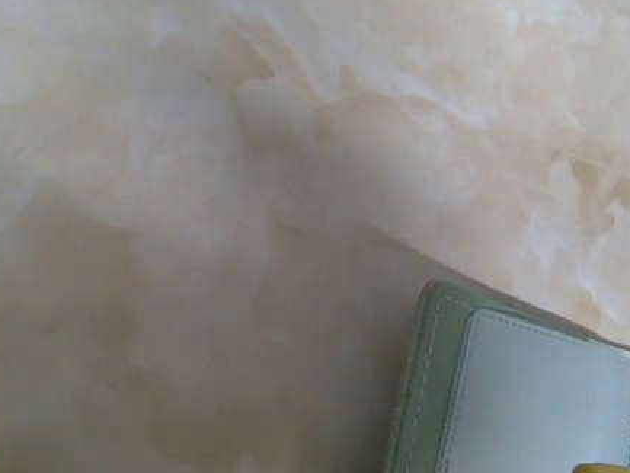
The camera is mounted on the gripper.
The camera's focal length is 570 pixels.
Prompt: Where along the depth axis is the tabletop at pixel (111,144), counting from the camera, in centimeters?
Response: It's roughly 10.9 cm from the lens.

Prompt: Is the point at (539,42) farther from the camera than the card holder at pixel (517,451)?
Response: Yes

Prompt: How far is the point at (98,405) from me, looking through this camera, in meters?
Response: That's 0.102 m.

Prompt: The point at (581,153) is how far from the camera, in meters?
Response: About 0.161 m.

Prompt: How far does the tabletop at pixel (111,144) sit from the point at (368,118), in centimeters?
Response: 5.8 cm

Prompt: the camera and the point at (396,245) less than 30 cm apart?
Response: Yes

